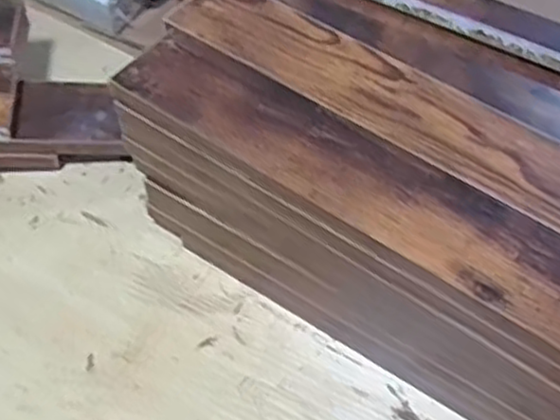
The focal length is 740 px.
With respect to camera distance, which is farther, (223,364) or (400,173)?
(223,364)

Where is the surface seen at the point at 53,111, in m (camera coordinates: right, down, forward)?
(-0.175, -0.077, 0.583)

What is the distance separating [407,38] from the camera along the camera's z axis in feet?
2.164

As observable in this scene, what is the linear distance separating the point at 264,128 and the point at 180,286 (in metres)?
0.158

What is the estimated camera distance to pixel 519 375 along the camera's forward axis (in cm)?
39.3

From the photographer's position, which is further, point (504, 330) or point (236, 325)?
point (236, 325)

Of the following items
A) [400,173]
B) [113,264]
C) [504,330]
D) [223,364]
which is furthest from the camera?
[113,264]

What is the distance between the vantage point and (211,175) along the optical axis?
45.1 centimetres

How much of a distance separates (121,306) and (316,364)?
0.144 metres

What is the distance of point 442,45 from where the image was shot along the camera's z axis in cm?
64.9

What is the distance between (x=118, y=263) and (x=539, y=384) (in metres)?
0.308

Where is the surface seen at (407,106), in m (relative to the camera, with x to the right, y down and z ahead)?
(0.077, -0.063, 0.441)

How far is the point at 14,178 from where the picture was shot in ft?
1.943

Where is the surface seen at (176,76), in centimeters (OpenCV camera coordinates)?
(-6.3, -8.2, 45.6)

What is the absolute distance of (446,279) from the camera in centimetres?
37.3

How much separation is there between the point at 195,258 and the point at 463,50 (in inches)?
12.08

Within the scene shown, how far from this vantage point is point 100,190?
585 mm

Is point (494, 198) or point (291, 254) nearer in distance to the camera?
point (494, 198)

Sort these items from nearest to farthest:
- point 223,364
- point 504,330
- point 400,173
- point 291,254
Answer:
point 504,330 < point 400,173 < point 291,254 < point 223,364

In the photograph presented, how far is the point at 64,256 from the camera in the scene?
557 millimetres

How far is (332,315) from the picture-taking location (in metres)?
0.481

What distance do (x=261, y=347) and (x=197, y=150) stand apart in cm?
15.0

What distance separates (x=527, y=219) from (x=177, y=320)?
25.3 cm
